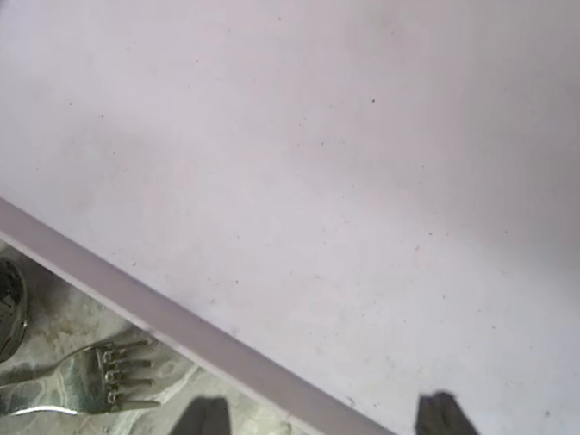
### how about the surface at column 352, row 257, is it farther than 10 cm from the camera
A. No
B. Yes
B

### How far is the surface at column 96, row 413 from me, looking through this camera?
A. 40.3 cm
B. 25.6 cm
B

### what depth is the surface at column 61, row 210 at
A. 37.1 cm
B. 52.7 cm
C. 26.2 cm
C

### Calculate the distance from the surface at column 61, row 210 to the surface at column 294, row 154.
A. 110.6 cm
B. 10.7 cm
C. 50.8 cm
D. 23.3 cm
B

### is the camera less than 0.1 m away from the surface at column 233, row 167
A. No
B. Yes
A

